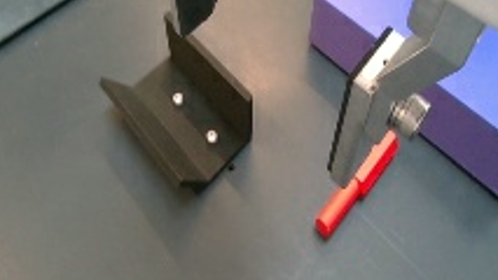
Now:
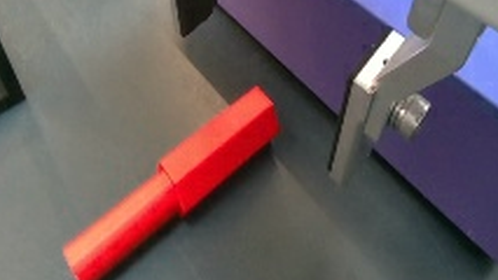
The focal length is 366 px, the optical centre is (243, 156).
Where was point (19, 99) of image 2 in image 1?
[246, 142]
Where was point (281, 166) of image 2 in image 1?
[398, 166]
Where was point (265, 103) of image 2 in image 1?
[393, 136]
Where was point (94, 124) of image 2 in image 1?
[295, 152]
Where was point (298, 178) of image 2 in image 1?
[408, 171]
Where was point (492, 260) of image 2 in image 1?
out of view
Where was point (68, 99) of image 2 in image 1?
[274, 137]
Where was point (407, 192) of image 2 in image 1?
[463, 173]
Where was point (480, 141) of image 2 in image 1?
out of view
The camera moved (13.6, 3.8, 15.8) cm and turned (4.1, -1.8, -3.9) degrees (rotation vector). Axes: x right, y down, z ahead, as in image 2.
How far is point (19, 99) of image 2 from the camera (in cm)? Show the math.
Match in image 1: (246, 142)
Lens distortion: small, but non-square pixels can throw off triangulation
Estimated depth ≈ 19.4 cm
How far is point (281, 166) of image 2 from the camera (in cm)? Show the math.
Match in image 1: (398, 166)
Lens distortion: small
Without the rotation = (398, 166) rotated by (-4.1, 1.8, 3.9) degrees = (411, 204)
Shift in x = 411 - 281 = 130 px
Pixels from centre = 411 - 243 = 168 px
Depth = (focal length · move right - pixels from centre · move ahead) / shift = (366 · 13.6 - 168 · 15.8) / 130 = (4977.6 - 2654.4) / 130 = 2323.2 / 130 = 17.9 cm
